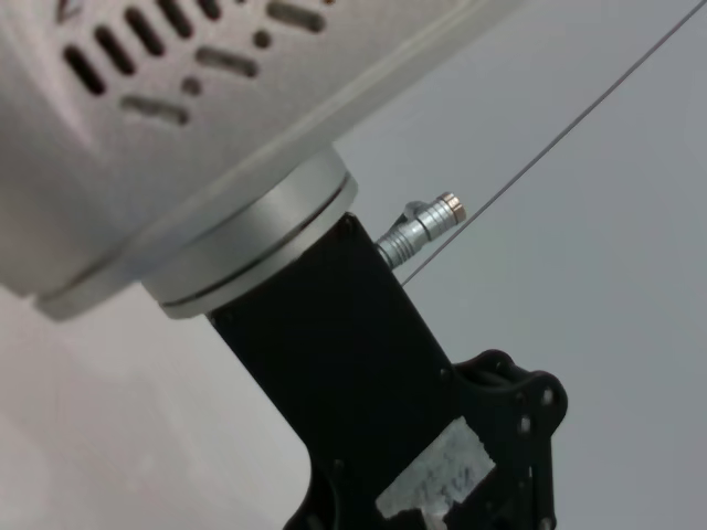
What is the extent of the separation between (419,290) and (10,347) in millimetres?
306

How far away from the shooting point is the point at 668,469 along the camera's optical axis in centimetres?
39.5

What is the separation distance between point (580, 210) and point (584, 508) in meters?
0.19

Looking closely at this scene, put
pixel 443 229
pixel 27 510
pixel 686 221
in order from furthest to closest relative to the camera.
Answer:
pixel 686 221 > pixel 27 510 > pixel 443 229

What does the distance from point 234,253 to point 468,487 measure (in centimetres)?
7.5

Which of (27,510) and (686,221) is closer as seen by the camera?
(27,510)

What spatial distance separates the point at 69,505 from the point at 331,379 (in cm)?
17.3

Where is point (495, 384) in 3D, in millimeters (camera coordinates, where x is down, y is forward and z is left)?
(27, 152, -30)

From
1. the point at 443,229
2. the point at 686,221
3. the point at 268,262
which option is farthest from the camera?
the point at 686,221

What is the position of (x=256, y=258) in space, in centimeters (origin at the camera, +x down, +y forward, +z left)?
(-0.1, 11.6, 1.8)

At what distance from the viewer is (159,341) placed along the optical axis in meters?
0.32

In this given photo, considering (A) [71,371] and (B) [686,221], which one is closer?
(A) [71,371]

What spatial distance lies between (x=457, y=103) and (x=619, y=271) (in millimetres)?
184

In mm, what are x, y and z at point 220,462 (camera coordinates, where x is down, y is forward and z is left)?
(90, 308, 64)

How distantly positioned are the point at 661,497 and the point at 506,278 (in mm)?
167

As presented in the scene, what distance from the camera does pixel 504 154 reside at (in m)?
0.49

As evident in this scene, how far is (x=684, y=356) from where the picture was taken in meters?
0.40

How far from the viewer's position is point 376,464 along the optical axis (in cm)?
14.0

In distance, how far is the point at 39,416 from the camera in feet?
0.87

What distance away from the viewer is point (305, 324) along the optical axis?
13.1 cm

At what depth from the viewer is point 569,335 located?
0.44 metres

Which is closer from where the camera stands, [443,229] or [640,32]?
[443,229]

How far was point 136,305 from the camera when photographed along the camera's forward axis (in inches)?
12.84
